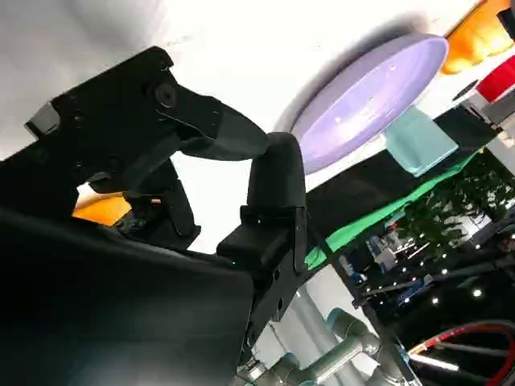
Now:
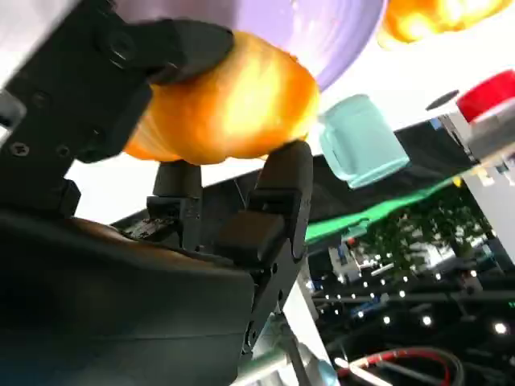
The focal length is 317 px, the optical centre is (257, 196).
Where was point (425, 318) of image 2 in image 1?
[475, 292]
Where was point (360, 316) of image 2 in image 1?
[407, 302]
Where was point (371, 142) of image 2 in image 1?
[427, 140]
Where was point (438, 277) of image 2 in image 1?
[478, 247]
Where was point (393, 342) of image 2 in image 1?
[447, 322]
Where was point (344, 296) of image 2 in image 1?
[385, 285]
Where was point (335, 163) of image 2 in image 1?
[404, 162]
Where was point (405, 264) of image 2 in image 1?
[444, 241]
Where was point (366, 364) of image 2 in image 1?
[425, 349]
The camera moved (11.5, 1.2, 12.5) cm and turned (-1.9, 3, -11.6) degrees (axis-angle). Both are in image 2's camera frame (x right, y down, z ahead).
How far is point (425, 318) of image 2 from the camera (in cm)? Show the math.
In image 1: (475, 292)
Lens distortion: small
Without the rotation = (475, 292) rotated by (1.9, -3, 11.6) degrees = (428, 316)
Disparity in x = 428 − 425 = 3 px, too small to triangulate
Depth by eye ≈ 426.8 cm
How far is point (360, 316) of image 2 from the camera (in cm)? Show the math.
In image 1: (407, 302)
Lens distortion: small
Without the rotation = (407, 302) rotated by (1.9, -3, 11.6) degrees = (363, 314)
Disparity in x = 363 − 360 = 3 px, too small to triangulate
Depth by eye ≈ 455.4 cm
